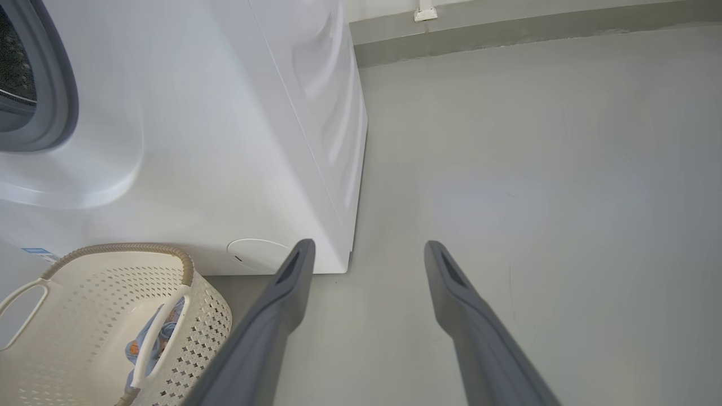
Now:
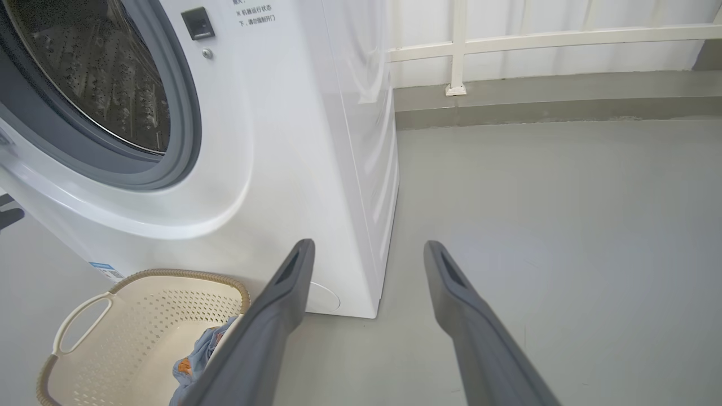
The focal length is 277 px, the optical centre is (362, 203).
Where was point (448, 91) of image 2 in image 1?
[416, 16]
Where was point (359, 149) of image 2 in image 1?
[286, 61]
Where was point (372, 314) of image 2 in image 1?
[342, 269]
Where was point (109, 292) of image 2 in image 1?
[42, 278]
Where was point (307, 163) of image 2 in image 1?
[202, 76]
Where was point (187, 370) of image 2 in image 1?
[138, 352]
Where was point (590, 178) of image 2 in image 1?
[575, 98]
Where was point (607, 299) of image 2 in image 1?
[598, 224]
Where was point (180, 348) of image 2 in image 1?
[135, 329]
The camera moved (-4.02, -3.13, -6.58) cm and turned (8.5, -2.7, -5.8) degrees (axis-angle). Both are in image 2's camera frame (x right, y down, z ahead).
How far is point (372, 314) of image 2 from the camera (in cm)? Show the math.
In image 1: (342, 269)
Lens distortion: small
Corrected for the turn = (342, 269) rotated by (-8.5, 2.7, 5.8) degrees = (345, 312)
Disparity in x = 345 − 372 = -27 px
Pixels from centre = 345 − 362 = -17 px
Depth = (focal length × move right − pixels from centre × move ahead) / disparity = (277 × (-4.02) − (-17) × (-6.58)) / (-27) = (-1113.54 − 111.86) / (-27) = -1225.4 / (-27) = 45.4 cm
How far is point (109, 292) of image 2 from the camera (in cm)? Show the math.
In image 1: (42, 278)
Lens distortion: too large to triangulate
Depth by eye ≈ 45.4 cm
